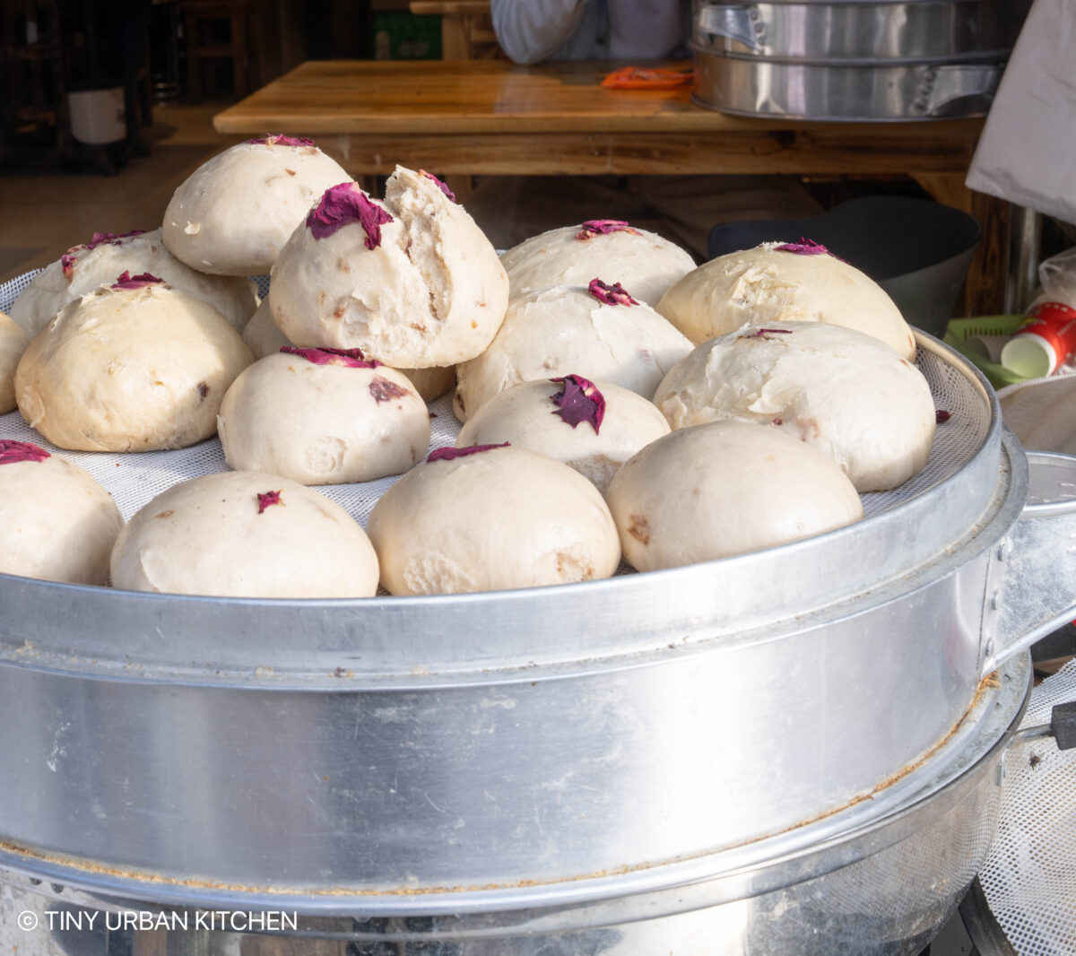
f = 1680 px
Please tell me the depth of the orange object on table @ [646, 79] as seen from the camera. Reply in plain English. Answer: Roughly 2.87 meters from the viewpoint.
